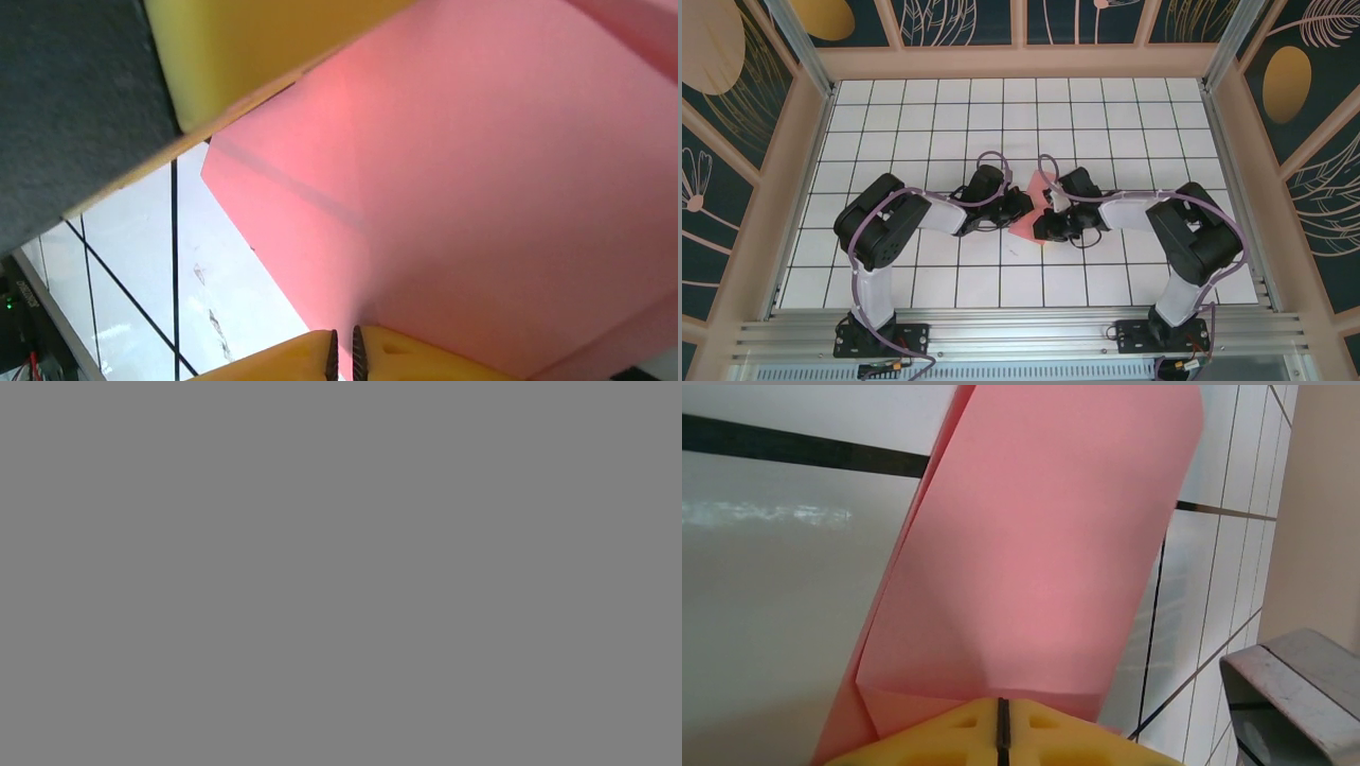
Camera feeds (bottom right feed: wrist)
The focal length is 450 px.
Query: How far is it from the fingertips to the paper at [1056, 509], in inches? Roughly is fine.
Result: 2 in
